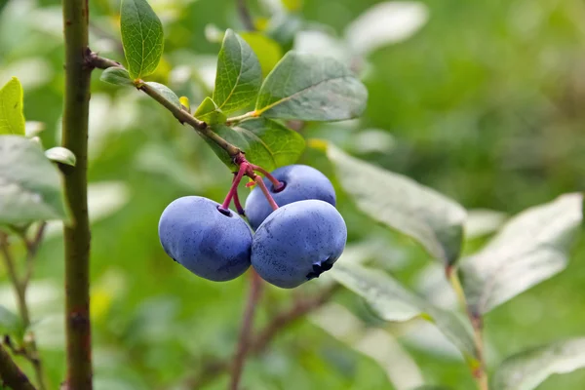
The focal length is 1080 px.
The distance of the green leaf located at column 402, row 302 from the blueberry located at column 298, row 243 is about 51 mm.
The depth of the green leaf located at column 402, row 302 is 211 mm.
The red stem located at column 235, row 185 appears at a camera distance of 173 mm.
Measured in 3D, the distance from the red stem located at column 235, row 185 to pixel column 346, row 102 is 31 mm.
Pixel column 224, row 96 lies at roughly 182 mm from the camera.
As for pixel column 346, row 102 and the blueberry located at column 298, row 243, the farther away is pixel column 346, row 102.
